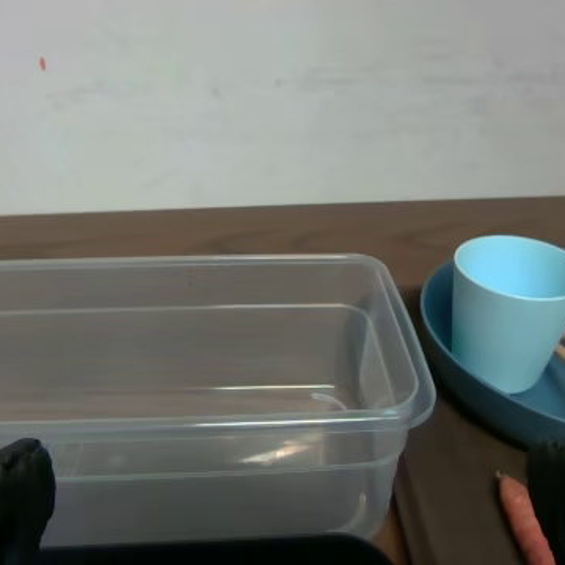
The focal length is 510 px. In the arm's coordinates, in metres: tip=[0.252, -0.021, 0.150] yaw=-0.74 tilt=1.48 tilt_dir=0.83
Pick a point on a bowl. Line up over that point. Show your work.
Bowl: at (557, 394)
Spot straight below the gripper: below the image
Offset right in the image: about 0.177 m
Offset up in the image: about 0.180 m
Image right, in the arm's axes = (cos(yaw), sin(yaw)) = (cos(-0.74), sin(-0.74)) = (0.738, -0.674)
Image up, in the arm's axes = (-sin(yaw), cos(yaw)) = (0.674, 0.738)
Move = offset right * image right + offset up * image up = 0.177 * (0.738, -0.674) + 0.180 * (0.674, 0.738) = (0.252, 0.014) m
Goal = tip + move = (0.252, -0.021) + (0.252, 0.014) = (0.504, -0.007) m
Length of the move = sqrt(0.252^2 + 0.014^2) = 0.252 m
Lined up before the move (within 0.02 m)? 0.252 >= 0.02, so no
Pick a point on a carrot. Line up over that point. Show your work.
Carrot: at (515, 501)
Spot straight below the gripper: below the image
Offset right in the image: about 0.115 m
Offset up in the image: about 0.095 m
Image right, in the arm's axes = (cos(yaw), sin(yaw)) = (cos(-0.74), sin(-0.74)) = (0.738, -0.674)
Image up, in the arm's axes = (-sin(yaw), cos(yaw)) = (0.674, 0.738)
Move = offset right * image right + offset up * image up = 0.115 * (0.738, -0.674) + 0.095 * (0.674, 0.738) = (0.149, -0.007) m
Goal = tip + move = (0.252, -0.021) + (0.149, -0.007) = (0.401, -0.028) m
Length of the move = sqrt(0.149^2 + (-0.007)^2) = 0.149 m
Lined up before the move (within 0.02 m)? 0.149 >= 0.02, so no
